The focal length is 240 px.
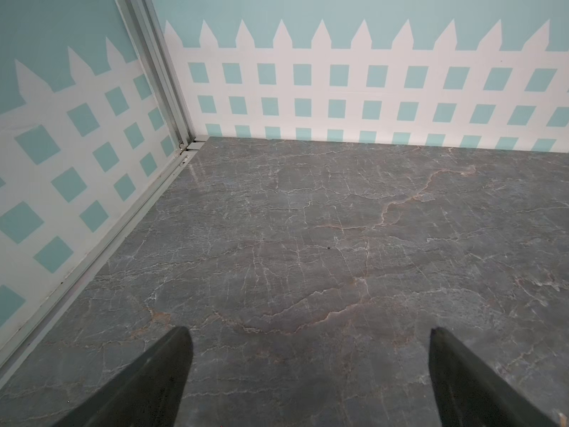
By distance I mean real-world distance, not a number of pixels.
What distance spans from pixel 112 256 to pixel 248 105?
30.4 centimetres

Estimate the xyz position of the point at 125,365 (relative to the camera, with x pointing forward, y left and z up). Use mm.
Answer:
(196, 120, -107)

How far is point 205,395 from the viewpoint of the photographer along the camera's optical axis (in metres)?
0.177

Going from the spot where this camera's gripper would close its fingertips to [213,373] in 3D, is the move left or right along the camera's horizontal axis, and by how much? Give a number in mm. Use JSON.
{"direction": "left", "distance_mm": 60}

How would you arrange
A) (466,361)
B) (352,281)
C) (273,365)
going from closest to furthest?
(466,361) < (273,365) < (352,281)

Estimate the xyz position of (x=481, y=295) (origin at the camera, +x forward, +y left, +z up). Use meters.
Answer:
(0.200, -0.177, -0.069)

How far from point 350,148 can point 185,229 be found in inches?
10.64

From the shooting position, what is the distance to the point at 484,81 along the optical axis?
0.334 meters

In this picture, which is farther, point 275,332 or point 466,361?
point 275,332

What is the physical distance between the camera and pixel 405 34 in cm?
32.2

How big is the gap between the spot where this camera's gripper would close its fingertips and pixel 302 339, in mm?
109

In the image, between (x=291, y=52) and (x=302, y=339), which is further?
(x=291, y=52)

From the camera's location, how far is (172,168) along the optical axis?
0.416m

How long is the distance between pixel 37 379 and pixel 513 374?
348mm

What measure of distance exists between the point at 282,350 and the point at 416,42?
0.408 metres

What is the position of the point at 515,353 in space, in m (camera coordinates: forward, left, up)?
(0.168, -0.176, -0.100)

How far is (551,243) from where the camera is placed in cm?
22.9

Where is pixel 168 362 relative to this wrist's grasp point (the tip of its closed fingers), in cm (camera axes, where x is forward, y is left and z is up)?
(-0.7, 4.8, 0.0)

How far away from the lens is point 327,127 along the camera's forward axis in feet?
1.418

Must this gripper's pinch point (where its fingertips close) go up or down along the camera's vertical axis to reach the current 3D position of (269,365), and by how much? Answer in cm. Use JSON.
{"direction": "down", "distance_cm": 5.8}

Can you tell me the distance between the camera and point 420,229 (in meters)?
0.258

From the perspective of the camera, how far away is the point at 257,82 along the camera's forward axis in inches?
16.12

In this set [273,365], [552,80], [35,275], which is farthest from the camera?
[552,80]

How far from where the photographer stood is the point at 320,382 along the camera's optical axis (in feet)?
0.565

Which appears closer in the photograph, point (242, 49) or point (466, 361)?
point (466, 361)

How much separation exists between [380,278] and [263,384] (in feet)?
0.423

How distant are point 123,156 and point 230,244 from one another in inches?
9.51
